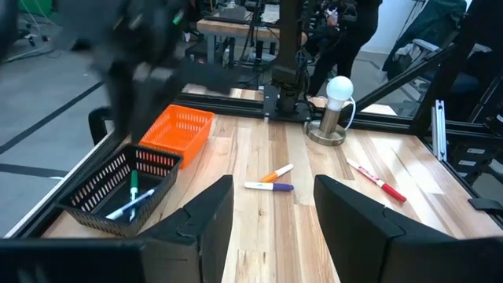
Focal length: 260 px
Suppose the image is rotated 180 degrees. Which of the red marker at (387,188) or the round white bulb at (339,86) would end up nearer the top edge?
the red marker
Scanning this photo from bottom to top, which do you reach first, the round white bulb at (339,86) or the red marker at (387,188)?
the red marker
